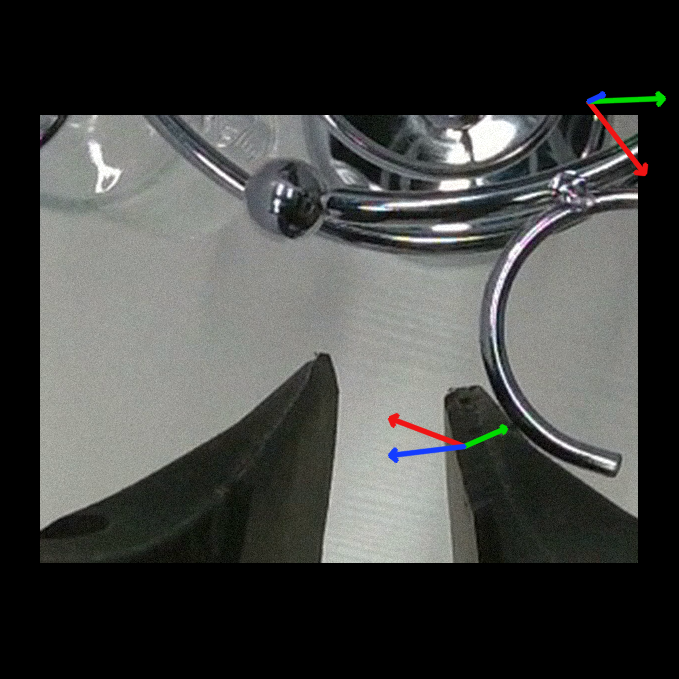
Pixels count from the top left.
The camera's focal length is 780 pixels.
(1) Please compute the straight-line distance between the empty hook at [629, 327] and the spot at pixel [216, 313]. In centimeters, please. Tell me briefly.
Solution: Around 19.9 centimetres.
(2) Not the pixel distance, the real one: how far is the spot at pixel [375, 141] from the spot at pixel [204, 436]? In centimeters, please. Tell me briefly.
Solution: roughly 16.6 centimetres
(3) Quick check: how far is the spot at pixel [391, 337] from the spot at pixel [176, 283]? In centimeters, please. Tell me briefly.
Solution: roughly 11.1 centimetres
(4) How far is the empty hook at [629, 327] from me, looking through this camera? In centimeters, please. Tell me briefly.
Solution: Depth: 35.5 centimetres.
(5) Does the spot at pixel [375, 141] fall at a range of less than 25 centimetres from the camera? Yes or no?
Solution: No.
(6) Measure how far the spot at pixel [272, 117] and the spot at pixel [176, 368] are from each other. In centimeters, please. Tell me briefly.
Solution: Looks like 13.2 centimetres.
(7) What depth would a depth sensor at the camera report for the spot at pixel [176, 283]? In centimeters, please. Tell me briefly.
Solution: Close to 39.6 centimetres.
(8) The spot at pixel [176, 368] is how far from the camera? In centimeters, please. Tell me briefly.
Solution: Maybe 39.7 centimetres.
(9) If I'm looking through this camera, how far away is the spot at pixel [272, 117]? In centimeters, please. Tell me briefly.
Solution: 37.9 centimetres or so.
